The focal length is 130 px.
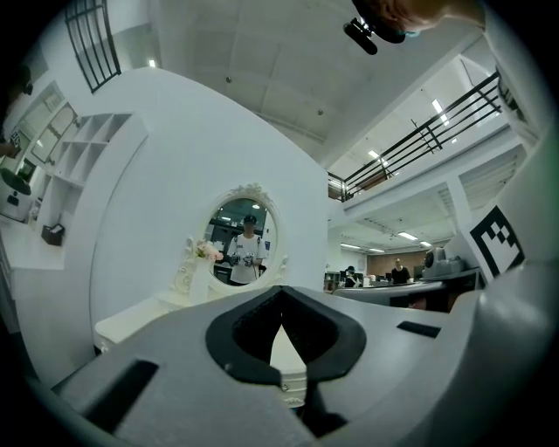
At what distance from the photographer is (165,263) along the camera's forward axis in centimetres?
56.9

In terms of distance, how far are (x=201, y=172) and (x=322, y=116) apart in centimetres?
463.5

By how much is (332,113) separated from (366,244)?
545.5 cm

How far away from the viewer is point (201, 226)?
0.687 metres

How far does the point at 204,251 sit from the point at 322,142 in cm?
539.2

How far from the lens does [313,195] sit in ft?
3.444

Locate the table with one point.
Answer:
(141,319)

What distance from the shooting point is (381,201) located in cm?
226.2

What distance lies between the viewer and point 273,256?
81.6 centimetres

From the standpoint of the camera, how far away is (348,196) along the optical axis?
354.6 centimetres

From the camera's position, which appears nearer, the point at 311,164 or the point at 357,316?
the point at 357,316

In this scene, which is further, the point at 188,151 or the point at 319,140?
the point at 319,140

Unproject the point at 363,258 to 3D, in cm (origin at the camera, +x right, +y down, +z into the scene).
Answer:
(407.9, 180.0, 562.8)

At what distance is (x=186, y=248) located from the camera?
62.9 cm

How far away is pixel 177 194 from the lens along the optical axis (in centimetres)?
67.1

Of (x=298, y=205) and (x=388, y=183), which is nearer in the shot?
(x=298, y=205)

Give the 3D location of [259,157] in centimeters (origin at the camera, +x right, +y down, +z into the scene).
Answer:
(-15.1, -49.4, 94.4)

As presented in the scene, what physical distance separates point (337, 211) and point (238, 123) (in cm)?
329.2
